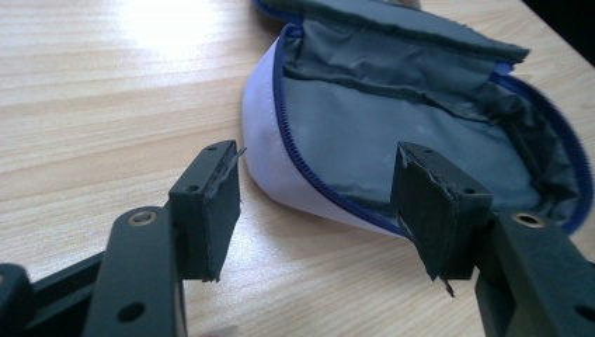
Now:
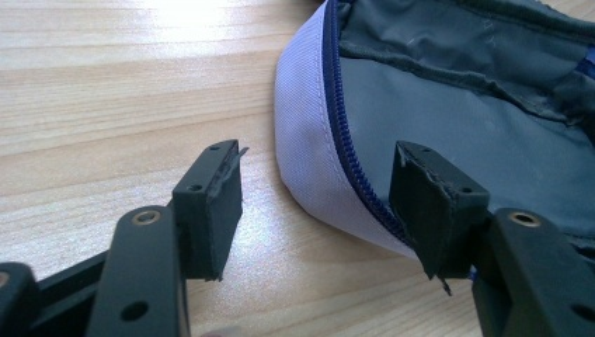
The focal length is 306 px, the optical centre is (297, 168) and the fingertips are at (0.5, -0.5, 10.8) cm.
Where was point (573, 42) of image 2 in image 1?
[483, 59]
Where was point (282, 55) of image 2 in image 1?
[248, 79]
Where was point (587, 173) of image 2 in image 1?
[504, 162]
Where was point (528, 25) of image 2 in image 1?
[445, 48]
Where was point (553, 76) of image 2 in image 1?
[473, 86]
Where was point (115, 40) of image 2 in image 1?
[114, 75]
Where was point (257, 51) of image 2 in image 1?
[228, 77]
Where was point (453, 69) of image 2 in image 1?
[391, 84]
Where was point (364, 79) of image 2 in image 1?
[315, 96]
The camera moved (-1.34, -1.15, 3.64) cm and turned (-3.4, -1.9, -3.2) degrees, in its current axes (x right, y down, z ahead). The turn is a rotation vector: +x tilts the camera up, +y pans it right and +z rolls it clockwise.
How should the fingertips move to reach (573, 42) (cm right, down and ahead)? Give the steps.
In image 1: (483, 59)
Lens distortion: small
Without the rotation = (483, 59) rotated by (3.4, 1.9, 3.2) degrees = (508, 47)
Parallax in x = 508 - 573 = -65 px
Pixels from centre = 508 - 297 = 211 px
Depth = (focal length * move right - pixels from centre * move ahead) / parallax = (306 * (-1.34) - 211 * 3.64) / (-65) = (-410.04 - 768.04) / (-65) = -1178.08 / (-65) = 18.1 cm
Right of the camera = (x - centre x) * depth / focal length = (573 - 297) * 18.1 / 306 = 16.3 cm
Down from the camera = (y - centre y) * depth / focal length = (42 - 168) * 18.1 / 306 = -7.5 cm
From the fingertips = (right, down, depth) - fingertips = (16.3, -7.5, 18.1) - (0.5, -0.5, 10.8) = (15.8, -7.0, 7.3) cm
Would the fingertips close on that exact spot? no
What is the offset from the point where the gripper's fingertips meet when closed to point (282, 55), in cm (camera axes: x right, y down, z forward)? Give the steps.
In image 1: (248, 79)
Lens distortion: small
Without the rotation = (248, 79) rotated by (3.4, 1.9, 3.2) degrees = (263, 57)
Parallax in x = 263 - 282 = -19 px
Pixels from centre = 263 - 297 = -34 px
Depth = (focal length * move right - pixels from centre * move ahead) / parallax = (306 * (-1.34) - (-34) * 3.64) / (-19) = (-410.04 - (-123.76)) / (-19) = -286.28 / (-19) = 15.1 cm
Right of the camera = (x - centre x) * depth / focal length = (282 - 297) * 15.1 / 306 = -0.7 cm
Down from the camera = (y - centre y) * depth / focal length = (55 - 168) * 15.1 / 306 = -5.6 cm
From the fingertips = (right, down, depth) - fingertips = (-0.7, -5.6, 15.1) - (0.5, -0.5, 10.8) = (-1.2, -5.1, 4.3) cm
Would the fingertips close on that exact spot? no
